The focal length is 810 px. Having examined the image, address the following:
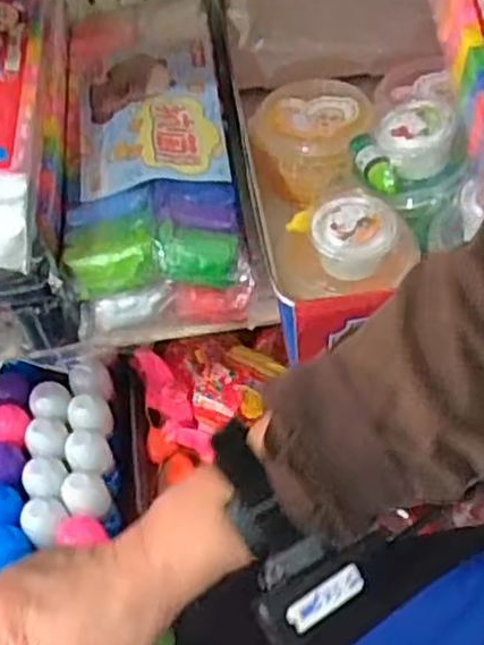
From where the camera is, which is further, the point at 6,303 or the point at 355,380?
the point at 6,303

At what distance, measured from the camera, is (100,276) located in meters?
0.567

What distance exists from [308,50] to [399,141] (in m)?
0.199

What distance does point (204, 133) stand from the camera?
0.640 meters

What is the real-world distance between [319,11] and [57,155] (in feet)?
0.904

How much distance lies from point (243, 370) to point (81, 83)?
14.15 inches

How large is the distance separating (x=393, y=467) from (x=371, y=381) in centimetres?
4.0

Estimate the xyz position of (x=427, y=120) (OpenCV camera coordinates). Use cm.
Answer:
(13.2, -14.2, 59.6)

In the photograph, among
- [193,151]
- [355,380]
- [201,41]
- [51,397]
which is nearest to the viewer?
[355,380]

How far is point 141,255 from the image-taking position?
0.563m

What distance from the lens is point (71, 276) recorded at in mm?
562

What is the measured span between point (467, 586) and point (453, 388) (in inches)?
7.41

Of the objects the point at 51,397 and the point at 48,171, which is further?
the point at 51,397

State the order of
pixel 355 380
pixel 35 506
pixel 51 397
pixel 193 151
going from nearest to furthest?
pixel 355 380 < pixel 193 151 < pixel 35 506 < pixel 51 397

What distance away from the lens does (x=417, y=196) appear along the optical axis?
1.954ft

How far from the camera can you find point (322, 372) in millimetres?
362

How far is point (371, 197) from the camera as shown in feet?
1.845

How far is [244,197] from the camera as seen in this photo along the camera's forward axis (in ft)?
2.024

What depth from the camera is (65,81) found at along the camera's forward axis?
27.56 inches

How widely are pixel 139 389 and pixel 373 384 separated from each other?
71.7cm

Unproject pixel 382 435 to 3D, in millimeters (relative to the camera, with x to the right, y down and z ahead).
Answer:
(59, 48, 337)

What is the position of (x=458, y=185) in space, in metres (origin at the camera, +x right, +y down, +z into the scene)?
(0.158, -0.099, 0.604)
